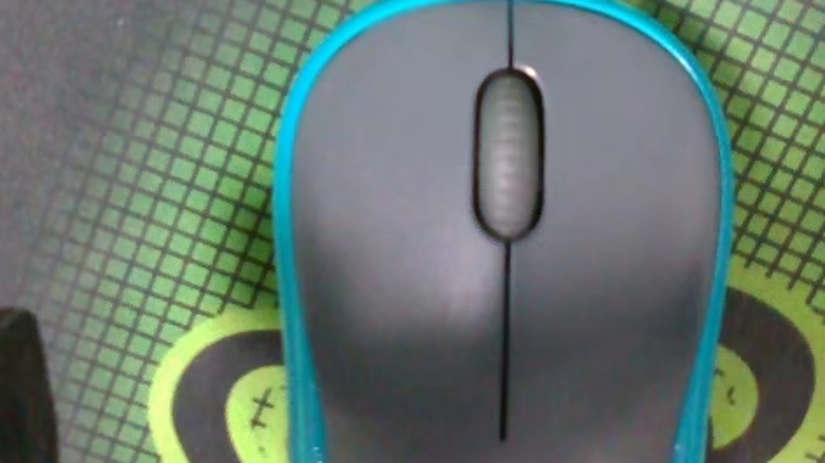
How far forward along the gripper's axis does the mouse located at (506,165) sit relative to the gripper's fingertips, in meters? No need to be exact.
0.01

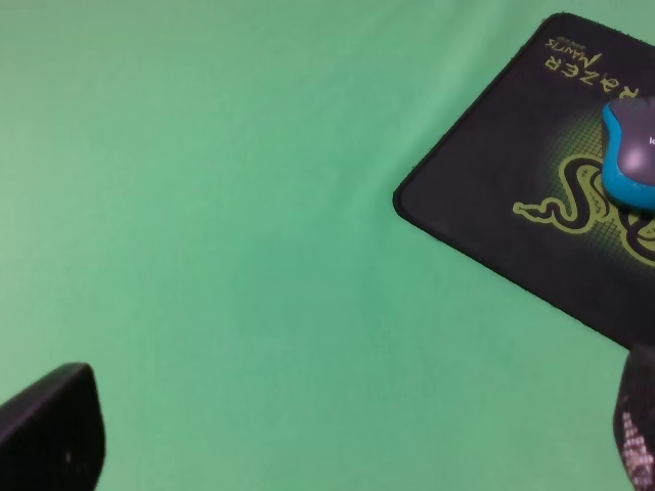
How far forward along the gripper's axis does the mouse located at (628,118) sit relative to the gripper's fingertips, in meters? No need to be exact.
0.32

